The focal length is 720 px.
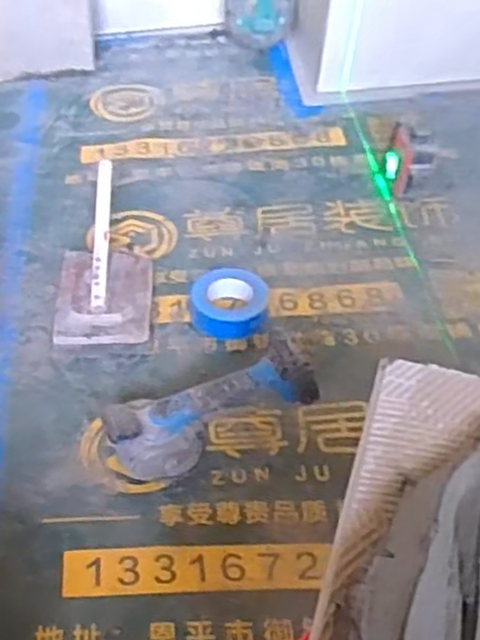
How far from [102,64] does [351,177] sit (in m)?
0.69

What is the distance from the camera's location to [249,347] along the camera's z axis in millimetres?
1216

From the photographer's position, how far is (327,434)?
1072 mm

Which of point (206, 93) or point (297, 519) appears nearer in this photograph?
point (297, 519)

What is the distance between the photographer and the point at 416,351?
1.22 m

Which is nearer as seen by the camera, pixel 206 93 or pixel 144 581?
pixel 144 581

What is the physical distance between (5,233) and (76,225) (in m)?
0.14

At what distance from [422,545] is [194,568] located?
452 mm

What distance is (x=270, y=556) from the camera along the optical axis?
93.2cm

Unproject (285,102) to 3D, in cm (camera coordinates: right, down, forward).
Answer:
(8.2, -46.6, 173.6)

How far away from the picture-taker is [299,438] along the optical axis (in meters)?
1.07

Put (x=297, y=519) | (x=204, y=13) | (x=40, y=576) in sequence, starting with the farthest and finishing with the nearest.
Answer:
(x=204, y=13) > (x=297, y=519) > (x=40, y=576)

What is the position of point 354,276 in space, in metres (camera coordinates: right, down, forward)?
(0.187, -0.066, 1.343)

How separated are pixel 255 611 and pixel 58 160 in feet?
3.48

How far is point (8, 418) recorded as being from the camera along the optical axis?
1043 mm

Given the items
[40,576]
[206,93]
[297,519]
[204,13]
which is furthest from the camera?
[204,13]

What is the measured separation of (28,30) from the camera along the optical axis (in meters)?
1.74

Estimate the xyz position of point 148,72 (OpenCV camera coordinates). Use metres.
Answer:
(-0.230, -0.571, 1.800)

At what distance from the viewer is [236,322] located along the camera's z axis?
1.22m

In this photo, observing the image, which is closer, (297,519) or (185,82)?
(297,519)

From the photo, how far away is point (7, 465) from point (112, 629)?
0.30 meters

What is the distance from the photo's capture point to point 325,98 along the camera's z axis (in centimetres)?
174.5

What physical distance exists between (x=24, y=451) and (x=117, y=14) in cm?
127.1
